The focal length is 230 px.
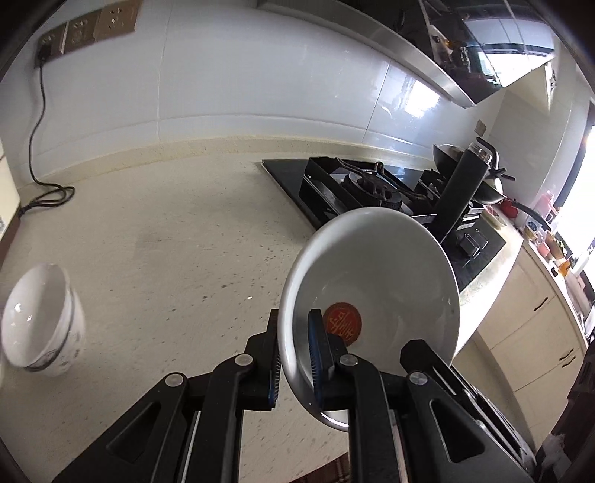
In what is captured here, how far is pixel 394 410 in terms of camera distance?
65 mm

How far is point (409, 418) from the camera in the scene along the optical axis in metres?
0.054

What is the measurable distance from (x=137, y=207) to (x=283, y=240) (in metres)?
0.239

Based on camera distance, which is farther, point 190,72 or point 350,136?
point 350,136

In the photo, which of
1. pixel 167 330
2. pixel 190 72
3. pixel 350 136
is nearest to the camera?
pixel 167 330

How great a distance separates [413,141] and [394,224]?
0.817 metres

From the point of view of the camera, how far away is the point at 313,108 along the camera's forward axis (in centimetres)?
49.1

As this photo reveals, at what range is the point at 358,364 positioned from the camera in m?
0.074

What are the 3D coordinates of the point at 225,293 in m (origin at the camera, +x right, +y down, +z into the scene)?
(-0.073, 0.037, 0.236)

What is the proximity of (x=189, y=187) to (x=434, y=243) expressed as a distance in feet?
1.215

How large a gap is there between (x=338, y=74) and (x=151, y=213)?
529mm

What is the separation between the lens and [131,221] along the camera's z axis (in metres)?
0.274

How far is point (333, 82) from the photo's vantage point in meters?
0.450

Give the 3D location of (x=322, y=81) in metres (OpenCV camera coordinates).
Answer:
(0.068, -0.431, 0.440)

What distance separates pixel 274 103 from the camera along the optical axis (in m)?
0.444

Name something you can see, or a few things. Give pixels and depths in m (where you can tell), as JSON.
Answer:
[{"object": "power cable", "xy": [44, 100]}, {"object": "white bowl", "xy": [376, 268]}, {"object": "speckled countertop", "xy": [167, 242], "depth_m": 0.266}]

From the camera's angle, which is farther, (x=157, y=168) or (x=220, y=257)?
(x=157, y=168)

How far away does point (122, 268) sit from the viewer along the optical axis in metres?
0.221
